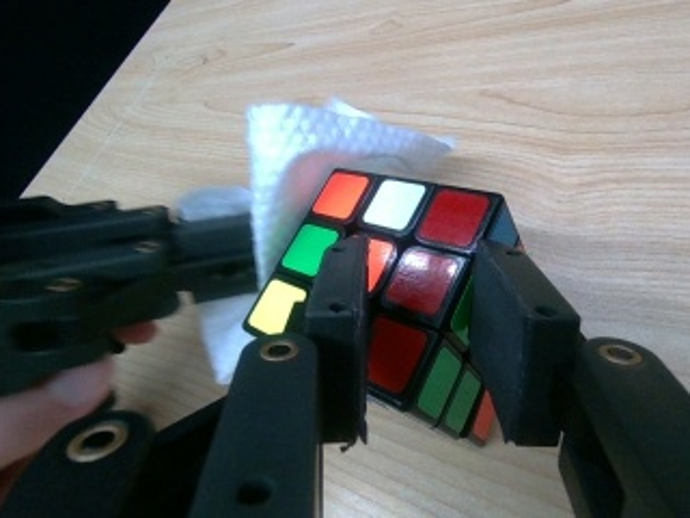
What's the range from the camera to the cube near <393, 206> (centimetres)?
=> 10.5 cm or so.
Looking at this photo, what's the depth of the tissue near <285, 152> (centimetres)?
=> It's about 12.2 cm away.
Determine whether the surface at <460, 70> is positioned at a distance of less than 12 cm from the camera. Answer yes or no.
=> No
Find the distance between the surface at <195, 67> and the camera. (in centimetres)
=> Depth: 37.7 cm.
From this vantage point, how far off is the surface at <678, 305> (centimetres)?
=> I'd say 12.9 cm.
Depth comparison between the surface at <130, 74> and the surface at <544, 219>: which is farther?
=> The surface at <130, 74> is further away.
